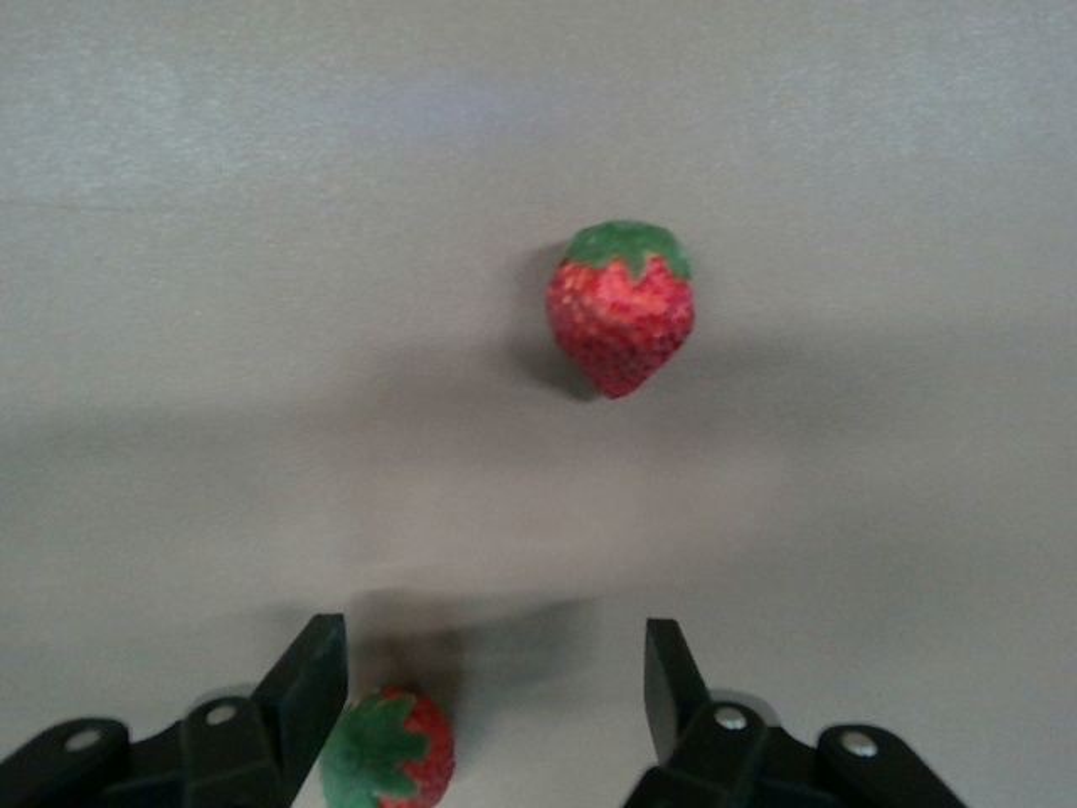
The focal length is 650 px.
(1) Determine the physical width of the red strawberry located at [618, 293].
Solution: about 3.1 cm
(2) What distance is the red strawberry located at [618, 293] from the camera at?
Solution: about 12.7 cm
